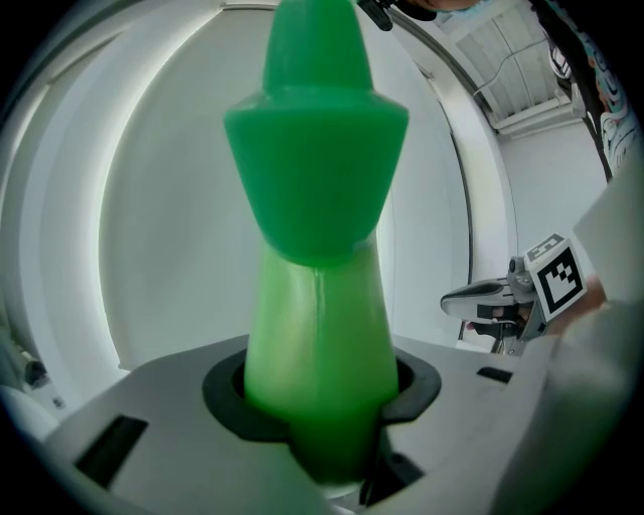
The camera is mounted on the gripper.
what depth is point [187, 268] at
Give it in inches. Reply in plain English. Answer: The scene depth at point [187, 268] is 10.5 inches.
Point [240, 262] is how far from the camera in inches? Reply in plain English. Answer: Seen from the camera, point [240, 262] lies at a depth of 12.0 inches.
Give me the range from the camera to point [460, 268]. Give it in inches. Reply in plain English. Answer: The camera is separated from point [460, 268] by 9.6 inches.
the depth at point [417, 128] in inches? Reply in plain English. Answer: Measured from the camera, point [417, 128] is 10.6 inches away.
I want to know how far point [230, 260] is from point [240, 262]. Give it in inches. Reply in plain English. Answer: Measured in 3D, the distance from point [230, 260] to point [240, 262] is 0.9 inches.
